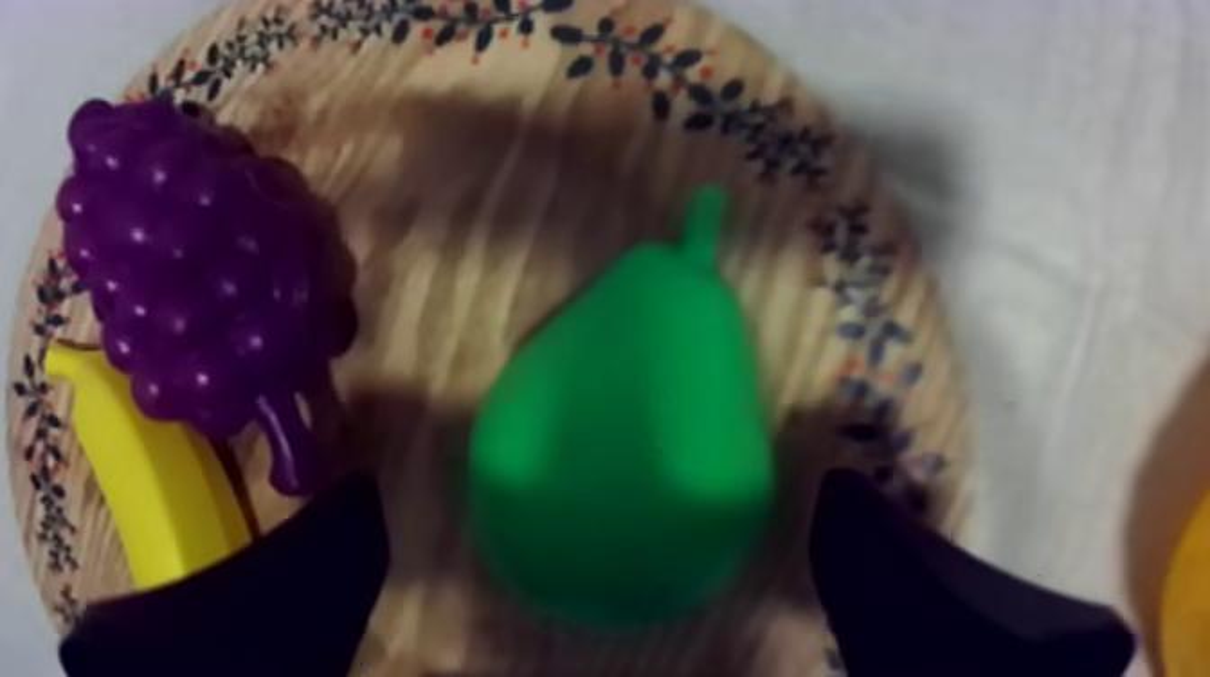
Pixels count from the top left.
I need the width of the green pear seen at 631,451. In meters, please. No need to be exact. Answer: 0.06 meters
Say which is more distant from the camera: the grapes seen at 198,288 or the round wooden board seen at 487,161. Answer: The round wooden board
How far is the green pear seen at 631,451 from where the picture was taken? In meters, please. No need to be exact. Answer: 0.12 meters
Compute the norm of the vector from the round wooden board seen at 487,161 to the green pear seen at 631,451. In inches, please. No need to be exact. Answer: 4 inches
